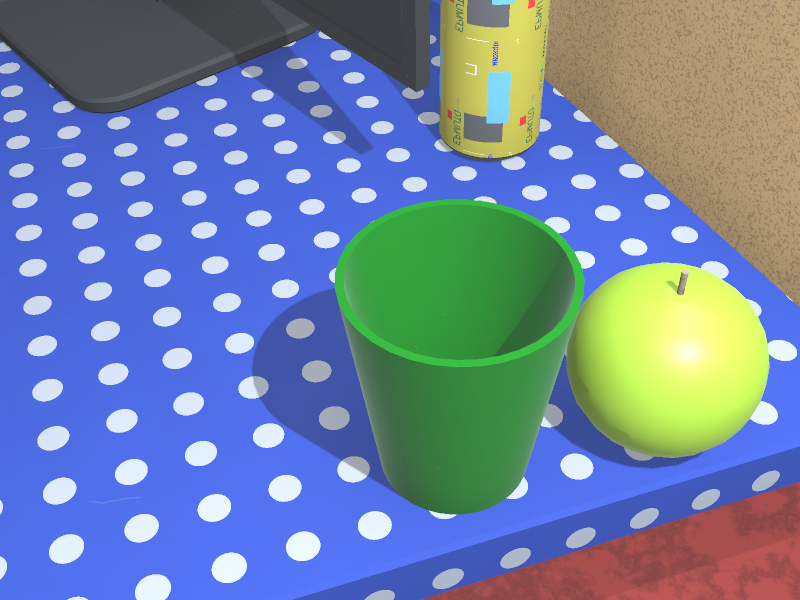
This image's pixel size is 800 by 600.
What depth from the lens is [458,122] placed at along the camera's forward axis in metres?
0.53

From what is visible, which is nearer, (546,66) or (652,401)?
(652,401)

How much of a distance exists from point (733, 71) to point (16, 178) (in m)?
0.35

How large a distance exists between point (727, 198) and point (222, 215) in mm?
241

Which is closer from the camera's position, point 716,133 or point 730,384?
point 730,384

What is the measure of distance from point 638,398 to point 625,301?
0.116 ft

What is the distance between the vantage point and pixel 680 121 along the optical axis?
1.633ft

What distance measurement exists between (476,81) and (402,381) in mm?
228

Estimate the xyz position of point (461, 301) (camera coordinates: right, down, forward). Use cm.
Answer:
(2.3, 0.1, 39.4)

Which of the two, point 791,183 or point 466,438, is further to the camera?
point 791,183

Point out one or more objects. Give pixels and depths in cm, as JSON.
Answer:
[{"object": "cup", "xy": [457, 310], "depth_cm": 39.7}]

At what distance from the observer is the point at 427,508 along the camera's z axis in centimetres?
38.6

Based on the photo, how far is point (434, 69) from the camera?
2.006 ft

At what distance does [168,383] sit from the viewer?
1.428 ft

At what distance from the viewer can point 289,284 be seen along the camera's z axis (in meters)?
0.48

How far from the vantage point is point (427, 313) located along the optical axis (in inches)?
15.58

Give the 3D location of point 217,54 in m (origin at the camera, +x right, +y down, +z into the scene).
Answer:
(-0.106, -0.143, 0.609)

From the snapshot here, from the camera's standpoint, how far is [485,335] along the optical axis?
1.313ft
